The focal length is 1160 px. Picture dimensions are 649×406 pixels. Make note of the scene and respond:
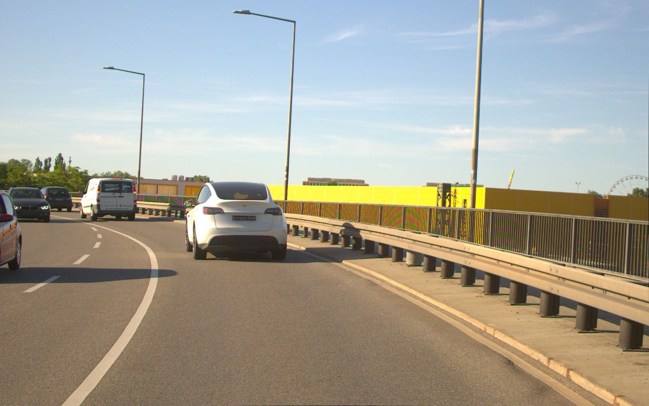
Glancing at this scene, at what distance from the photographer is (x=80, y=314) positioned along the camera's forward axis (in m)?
13.2

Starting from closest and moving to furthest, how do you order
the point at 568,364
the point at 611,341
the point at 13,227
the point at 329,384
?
the point at 329,384 → the point at 568,364 → the point at 611,341 → the point at 13,227

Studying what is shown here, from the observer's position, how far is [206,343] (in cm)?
1103

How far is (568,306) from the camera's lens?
13182 millimetres

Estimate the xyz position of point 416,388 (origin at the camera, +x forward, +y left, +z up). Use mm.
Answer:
(8753, -709, -1421)

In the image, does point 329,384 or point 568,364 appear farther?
point 568,364

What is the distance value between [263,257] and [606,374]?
48.8ft

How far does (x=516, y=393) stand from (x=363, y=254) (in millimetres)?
15082

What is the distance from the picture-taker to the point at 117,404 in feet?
25.6

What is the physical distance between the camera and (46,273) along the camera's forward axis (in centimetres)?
1880

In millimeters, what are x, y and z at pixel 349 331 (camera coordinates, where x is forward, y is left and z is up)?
(11955, -282, -1357)

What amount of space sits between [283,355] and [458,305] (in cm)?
453

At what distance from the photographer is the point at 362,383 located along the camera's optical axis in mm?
8901

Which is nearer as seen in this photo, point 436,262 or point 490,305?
point 490,305

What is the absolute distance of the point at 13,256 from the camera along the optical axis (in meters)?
19.3

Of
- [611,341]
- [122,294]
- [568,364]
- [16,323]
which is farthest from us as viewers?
[122,294]

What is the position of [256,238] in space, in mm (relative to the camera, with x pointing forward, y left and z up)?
(22851, 1304, -774)

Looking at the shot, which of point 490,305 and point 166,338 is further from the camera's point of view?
point 490,305

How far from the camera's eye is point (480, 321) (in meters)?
12.9

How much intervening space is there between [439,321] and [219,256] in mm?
10936

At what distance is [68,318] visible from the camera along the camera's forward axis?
12.8 metres

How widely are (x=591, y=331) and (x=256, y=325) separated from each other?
348cm

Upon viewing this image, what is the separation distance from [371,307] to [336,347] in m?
3.80
